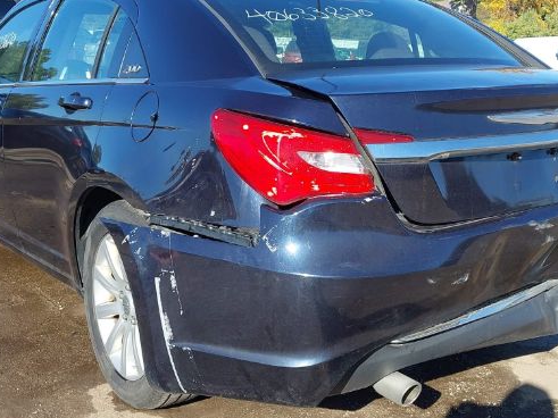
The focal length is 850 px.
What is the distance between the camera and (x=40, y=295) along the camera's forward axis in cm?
470

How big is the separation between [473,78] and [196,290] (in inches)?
45.1

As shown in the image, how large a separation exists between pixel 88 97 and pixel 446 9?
1.76m

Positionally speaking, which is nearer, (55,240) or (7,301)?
(55,240)

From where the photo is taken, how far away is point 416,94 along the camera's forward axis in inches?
100

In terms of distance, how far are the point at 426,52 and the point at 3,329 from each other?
2.40 metres

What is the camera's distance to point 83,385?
3.52 m

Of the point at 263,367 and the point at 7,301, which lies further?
the point at 7,301

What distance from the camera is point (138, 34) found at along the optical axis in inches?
128

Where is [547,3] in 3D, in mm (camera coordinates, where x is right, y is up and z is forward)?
(13448, 10301, 41665)

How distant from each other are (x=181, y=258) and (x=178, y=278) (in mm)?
66

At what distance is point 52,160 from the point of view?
3567 millimetres

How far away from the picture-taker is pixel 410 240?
2461 mm

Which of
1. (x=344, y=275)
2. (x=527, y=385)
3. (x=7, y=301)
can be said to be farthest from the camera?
(x=7, y=301)

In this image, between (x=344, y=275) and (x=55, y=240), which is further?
(x=55, y=240)

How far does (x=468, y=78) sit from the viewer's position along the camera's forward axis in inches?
110

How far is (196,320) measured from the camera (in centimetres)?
264

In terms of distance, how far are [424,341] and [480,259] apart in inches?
11.9

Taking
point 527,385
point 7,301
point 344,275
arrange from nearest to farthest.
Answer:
1. point 344,275
2. point 527,385
3. point 7,301

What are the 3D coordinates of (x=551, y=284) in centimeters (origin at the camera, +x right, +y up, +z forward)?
(93, -26, 282)

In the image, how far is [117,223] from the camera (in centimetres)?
296

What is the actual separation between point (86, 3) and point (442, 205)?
203 centimetres

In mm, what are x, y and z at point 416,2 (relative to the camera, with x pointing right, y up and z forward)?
(646, 969, 3943)
